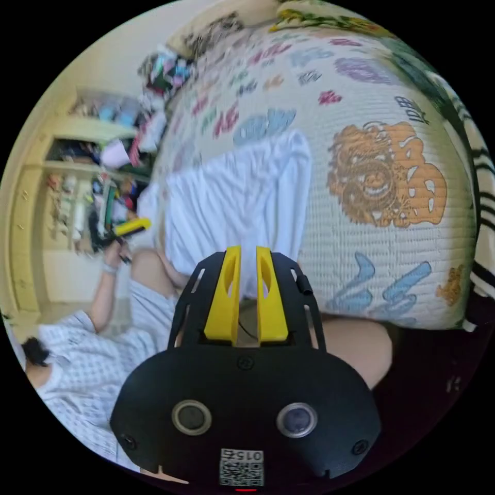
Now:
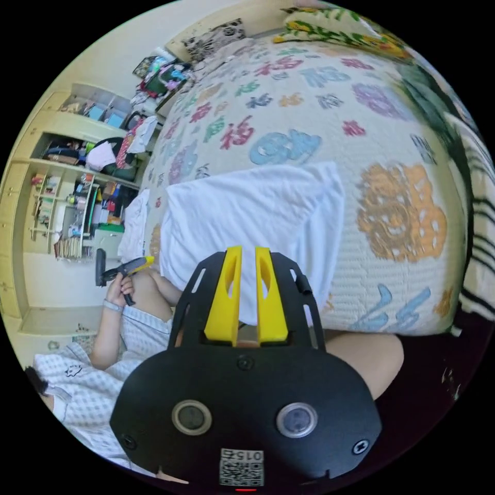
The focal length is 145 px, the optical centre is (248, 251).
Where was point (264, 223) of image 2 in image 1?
[239, 197]
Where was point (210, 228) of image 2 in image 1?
[199, 208]
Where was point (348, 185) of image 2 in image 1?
[319, 150]
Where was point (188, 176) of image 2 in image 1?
[187, 165]
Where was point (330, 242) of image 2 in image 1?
[299, 209]
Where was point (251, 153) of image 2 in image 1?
[234, 137]
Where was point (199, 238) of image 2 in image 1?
[192, 219]
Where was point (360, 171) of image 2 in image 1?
[332, 135]
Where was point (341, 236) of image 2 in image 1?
[310, 201]
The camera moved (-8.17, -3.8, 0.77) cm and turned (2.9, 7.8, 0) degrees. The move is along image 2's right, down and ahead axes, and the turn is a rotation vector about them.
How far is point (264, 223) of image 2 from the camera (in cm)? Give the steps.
Same point in image 1: (239, 197)
Lens distortion: small
Without the rotation = (239, 197) rotated by (-2.9, -7.8, 0) degrees = (219, 204)
Parallax in x = 219 − 264 = -45 px
Pixels from centre = 219 − 248 = -29 px
Depth = (focal length × move right − pixels from centre × move ahead) / parallax = (145 × (-8.17) − (-29) × 0.77) / (-45) = (-1184.65 − (-22.33)) / (-45) = -1162.32 / (-45) = 25.8 cm
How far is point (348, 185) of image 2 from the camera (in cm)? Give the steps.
Same point in image 1: (319, 150)
Lens distortion: too large to triangulate
Depth by eye ≈ 18.9 cm
